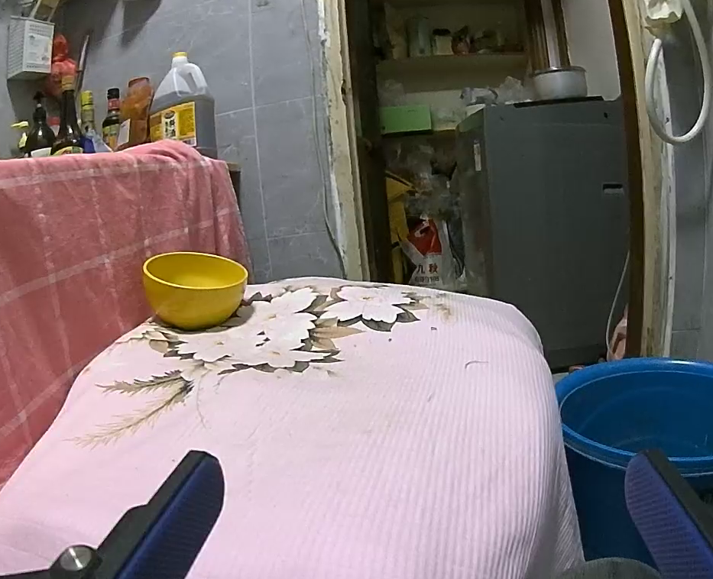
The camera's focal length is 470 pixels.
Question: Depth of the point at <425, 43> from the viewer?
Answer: 206.6 cm.

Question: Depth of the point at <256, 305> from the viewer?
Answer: 63.0 cm.

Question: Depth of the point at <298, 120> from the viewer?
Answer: 97.3 cm.

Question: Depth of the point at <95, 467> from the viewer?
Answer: 28.0 cm.

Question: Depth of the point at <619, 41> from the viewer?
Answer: 91.7 cm.

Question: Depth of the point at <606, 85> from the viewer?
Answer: 141.8 cm.

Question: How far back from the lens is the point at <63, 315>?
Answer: 44.8 cm.

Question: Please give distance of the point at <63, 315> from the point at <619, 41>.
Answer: 125.0 cm.

